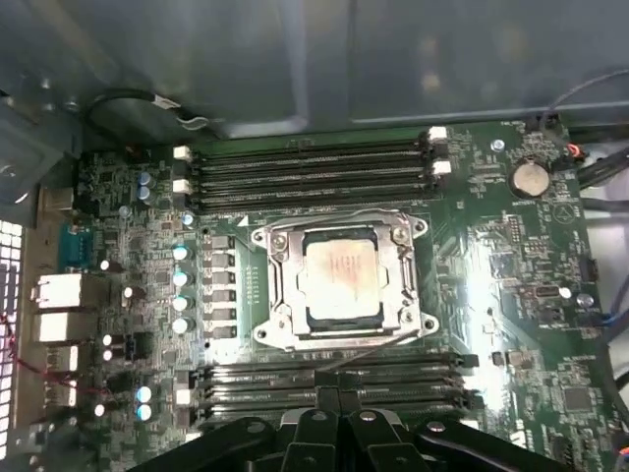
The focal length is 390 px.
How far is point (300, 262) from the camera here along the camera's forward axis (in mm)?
223

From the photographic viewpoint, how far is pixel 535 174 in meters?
0.226

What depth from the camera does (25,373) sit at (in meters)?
0.194

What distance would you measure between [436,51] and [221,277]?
6.36 inches

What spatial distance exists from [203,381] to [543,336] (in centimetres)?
19.0

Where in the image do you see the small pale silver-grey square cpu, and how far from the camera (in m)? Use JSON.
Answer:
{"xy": [339, 275], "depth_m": 0.219}

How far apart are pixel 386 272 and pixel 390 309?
0.020 metres

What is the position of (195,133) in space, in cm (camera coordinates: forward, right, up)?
(23.7, -7.2, 6.6)

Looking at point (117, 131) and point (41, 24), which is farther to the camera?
point (117, 131)

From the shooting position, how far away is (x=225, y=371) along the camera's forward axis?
0.717ft

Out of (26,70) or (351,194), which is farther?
(351,194)

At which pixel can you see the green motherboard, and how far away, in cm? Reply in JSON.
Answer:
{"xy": [511, 285], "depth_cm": 22.2}

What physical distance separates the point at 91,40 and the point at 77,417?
19.1 centimetres

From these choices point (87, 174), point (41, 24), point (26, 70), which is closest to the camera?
point (41, 24)

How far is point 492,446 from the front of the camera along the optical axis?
99 mm

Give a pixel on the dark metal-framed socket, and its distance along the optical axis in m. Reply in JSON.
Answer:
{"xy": [409, 285], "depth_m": 0.219}

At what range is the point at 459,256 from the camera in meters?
0.226

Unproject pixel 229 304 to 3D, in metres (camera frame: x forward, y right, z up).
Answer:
(0.227, -0.049, -0.037)

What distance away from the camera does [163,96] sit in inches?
7.97

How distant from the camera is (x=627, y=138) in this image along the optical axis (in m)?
0.250
